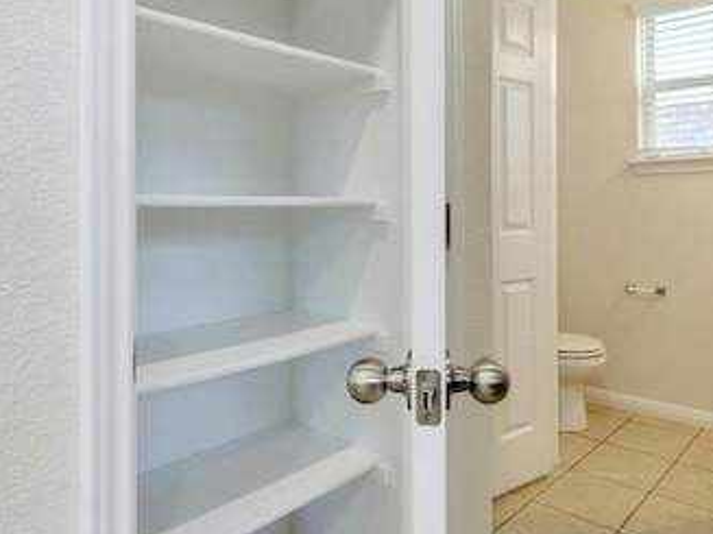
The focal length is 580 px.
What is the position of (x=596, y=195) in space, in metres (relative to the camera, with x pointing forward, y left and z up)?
(3.11, -1.36, 0.41)

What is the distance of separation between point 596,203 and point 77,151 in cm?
285

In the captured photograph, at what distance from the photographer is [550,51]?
2293mm

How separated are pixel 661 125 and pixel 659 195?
37cm

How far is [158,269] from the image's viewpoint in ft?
5.12

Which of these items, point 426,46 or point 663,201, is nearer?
point 426,46

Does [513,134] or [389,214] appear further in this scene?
[513,134]

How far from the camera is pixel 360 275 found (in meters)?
1.57

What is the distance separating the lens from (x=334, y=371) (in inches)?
65.6

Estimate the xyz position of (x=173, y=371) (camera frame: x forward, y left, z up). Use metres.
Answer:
(1.27, 0.35, -0.20)

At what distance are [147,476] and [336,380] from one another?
19.3 inches

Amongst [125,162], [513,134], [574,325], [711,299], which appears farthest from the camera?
[574,325]

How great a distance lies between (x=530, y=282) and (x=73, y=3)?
1900 mm

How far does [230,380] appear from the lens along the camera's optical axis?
1.70 m

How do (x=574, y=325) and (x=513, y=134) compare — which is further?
(x=574, y=325)

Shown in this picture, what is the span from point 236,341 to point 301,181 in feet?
1.68

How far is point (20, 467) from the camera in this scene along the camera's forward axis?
0.85 meters

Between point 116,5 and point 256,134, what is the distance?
845mm

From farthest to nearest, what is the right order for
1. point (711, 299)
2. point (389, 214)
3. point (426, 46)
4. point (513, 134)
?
point (711, 299) → point (513, 134) → point (389, 214) → point (426, 46)

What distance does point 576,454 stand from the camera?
2599mm

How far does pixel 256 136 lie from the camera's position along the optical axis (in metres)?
1.68

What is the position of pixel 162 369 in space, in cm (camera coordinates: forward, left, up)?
(128, 37, -20)

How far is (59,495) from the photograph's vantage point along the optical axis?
89cm
